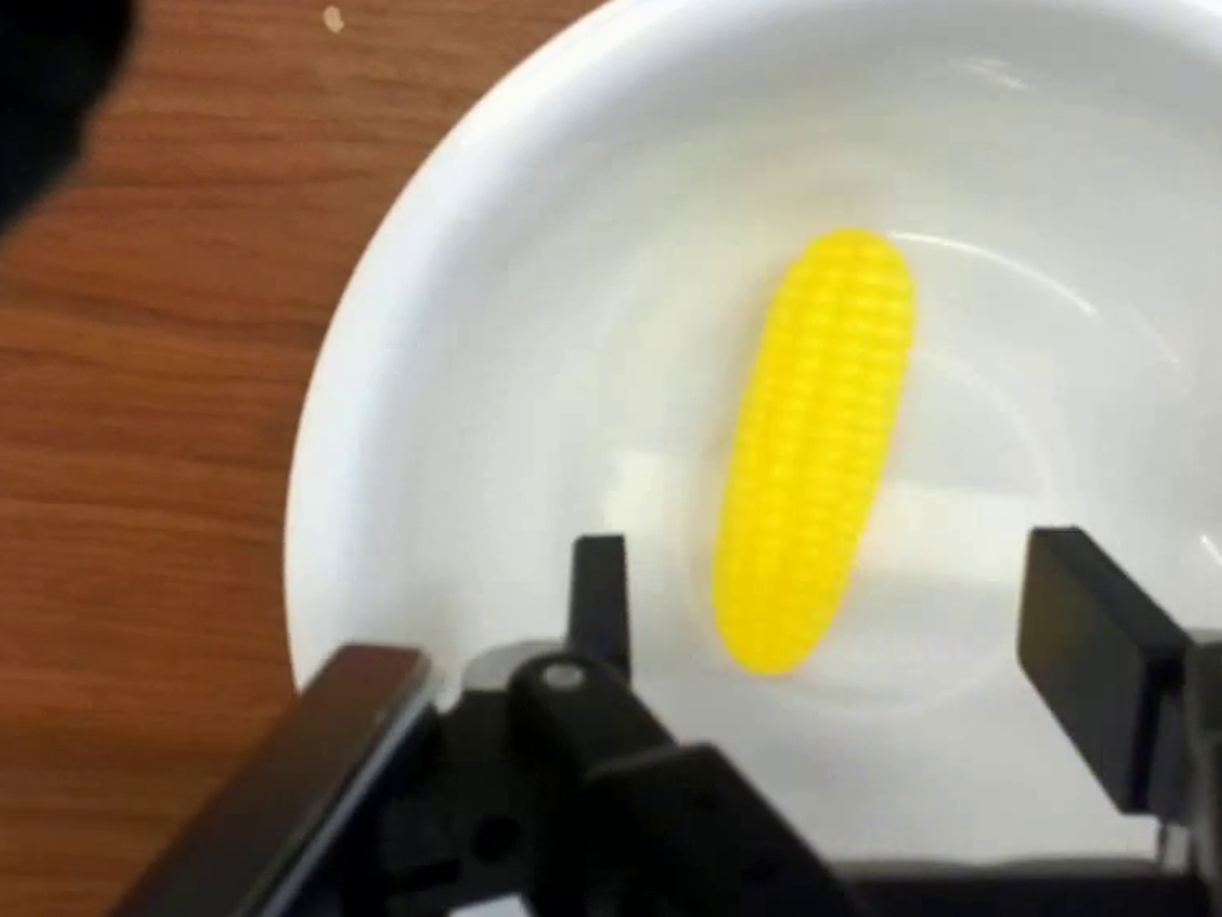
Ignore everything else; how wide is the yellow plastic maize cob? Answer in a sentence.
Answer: The true width of the yellow plastic maize cob is 1.2in.
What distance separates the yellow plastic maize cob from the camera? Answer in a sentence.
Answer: The z-distance from the camera to the yellow plastic maize cob is 9.6in.
